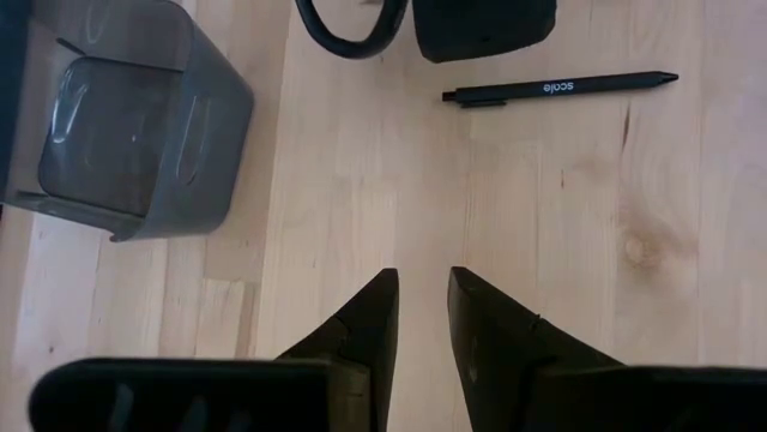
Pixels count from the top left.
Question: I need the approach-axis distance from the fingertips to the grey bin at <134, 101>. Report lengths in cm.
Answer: 23.0 cm

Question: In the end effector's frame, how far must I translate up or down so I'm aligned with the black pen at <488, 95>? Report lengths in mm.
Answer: 45 mm up

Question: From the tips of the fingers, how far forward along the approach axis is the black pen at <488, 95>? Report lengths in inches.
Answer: 6.9 in

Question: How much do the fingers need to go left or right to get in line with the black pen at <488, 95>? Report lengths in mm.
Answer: 57 mm to the right

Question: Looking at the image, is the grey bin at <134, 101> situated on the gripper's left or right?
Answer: left

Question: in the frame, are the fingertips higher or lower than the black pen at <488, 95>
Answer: lower

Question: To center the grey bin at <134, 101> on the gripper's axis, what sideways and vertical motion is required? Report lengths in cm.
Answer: 21.6 cm to the left; 4.0 cm up

